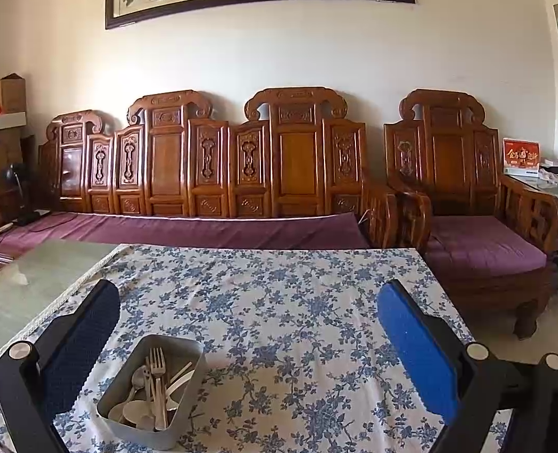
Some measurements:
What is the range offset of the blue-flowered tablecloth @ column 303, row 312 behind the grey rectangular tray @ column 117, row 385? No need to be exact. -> ~27 centimetres
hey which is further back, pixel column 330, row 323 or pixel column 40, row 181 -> pixel column 40, row 181
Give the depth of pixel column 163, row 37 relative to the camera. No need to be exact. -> ~148 centimetres
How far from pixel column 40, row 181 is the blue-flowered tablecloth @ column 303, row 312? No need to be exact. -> ~205 centimetres
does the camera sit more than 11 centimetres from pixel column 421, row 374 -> no
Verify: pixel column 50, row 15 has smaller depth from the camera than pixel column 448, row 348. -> no
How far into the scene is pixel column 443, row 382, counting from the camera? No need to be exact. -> ~7 centimetres
